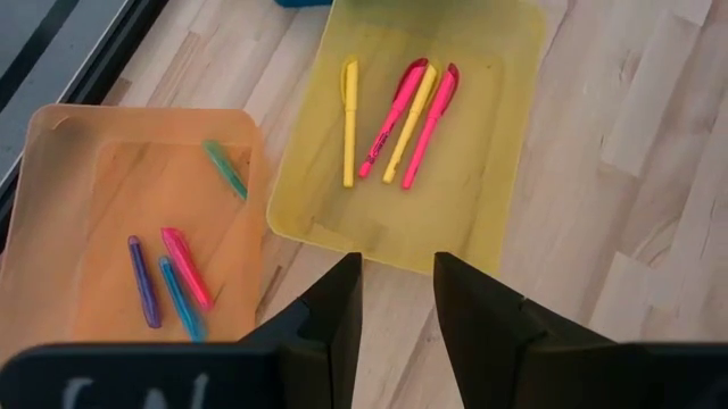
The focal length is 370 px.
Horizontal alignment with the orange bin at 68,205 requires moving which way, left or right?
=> left
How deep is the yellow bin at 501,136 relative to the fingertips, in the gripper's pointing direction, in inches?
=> approximately 11.0 in
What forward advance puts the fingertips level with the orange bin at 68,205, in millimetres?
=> approximately 221 mm
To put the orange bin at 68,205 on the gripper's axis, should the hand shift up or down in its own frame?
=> down
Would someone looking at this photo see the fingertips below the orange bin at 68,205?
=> yes
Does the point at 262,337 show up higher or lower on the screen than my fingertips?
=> lower
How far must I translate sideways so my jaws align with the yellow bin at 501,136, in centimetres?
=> right: 12.4 cm
